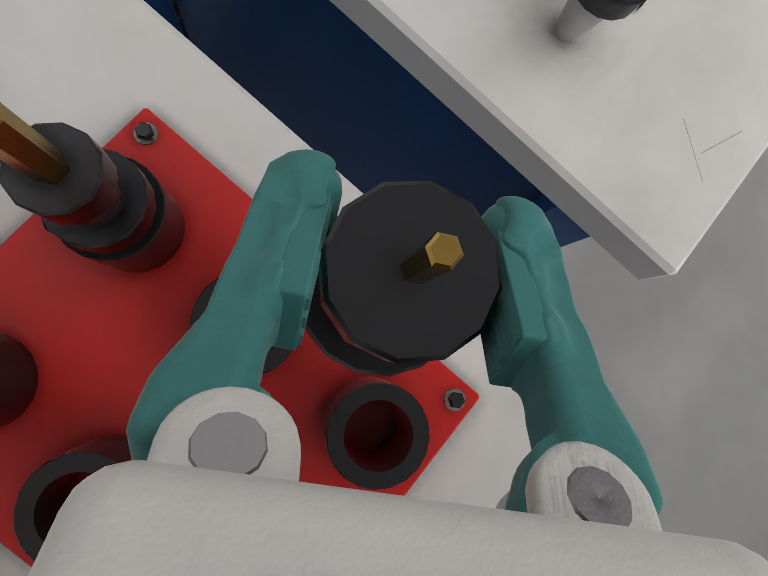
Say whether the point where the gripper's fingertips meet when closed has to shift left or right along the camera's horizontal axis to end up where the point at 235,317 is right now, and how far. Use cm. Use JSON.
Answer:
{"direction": "left", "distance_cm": 2.8}

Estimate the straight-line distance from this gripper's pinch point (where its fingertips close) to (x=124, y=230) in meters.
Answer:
0.16

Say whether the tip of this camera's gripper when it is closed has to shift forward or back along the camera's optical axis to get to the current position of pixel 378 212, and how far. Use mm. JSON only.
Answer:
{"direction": "back", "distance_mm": 23}

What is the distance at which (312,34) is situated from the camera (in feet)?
1.83

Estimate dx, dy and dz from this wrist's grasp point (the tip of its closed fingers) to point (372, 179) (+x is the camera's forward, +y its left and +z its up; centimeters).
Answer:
(67.0, 2.3, 14.8)

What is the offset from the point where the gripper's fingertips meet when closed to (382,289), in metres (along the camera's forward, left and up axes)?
(-0.024, 0.005, -0.017)

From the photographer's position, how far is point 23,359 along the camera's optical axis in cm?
26.6

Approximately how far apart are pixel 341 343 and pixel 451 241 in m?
0.06

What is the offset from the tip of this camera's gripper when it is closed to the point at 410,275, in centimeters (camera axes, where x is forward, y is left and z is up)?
(-3.0, 0.0, -1.4)

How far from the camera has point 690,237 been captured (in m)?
0.36

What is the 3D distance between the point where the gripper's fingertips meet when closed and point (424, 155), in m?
0.51

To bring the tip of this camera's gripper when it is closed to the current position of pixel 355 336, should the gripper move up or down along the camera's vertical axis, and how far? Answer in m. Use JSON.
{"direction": "down", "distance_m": 0.025}

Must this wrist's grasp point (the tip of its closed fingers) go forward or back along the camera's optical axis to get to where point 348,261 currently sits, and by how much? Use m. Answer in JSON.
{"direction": "back", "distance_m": 0.025}

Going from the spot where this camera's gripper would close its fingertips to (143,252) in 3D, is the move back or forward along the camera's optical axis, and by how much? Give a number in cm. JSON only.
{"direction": "forward", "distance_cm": 13.0}

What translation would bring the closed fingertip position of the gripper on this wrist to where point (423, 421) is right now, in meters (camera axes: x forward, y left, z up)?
(0.139, -0.015, -0.083)

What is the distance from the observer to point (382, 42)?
0.37 m

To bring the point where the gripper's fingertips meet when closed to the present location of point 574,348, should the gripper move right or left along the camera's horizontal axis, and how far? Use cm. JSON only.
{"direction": "right", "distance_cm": 2.9}

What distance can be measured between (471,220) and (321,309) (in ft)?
0.17

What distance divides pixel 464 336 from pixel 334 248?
3.0 centimetres

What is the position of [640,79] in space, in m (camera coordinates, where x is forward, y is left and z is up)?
(0.364, -0.179, 0.145)
